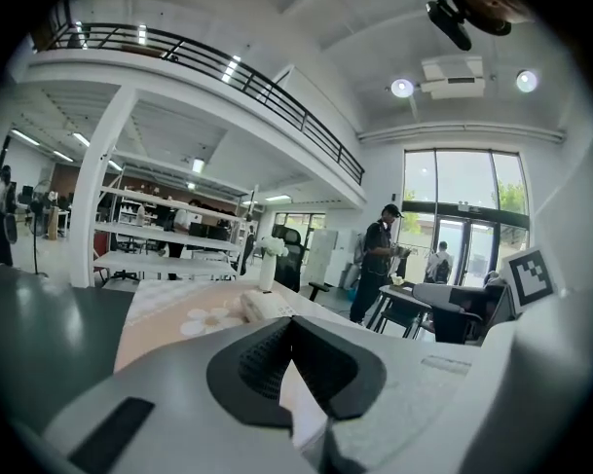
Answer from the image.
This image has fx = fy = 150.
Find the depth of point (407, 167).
It's about 136.7 inches away.
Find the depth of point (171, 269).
It's about 57.2 inches away.
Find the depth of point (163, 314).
It's about 11.7 inches away.
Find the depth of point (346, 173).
It's about 123.0 inches away.
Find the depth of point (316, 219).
It's about 209.6 inches away.
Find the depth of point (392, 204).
It's about 64.0 inches away.
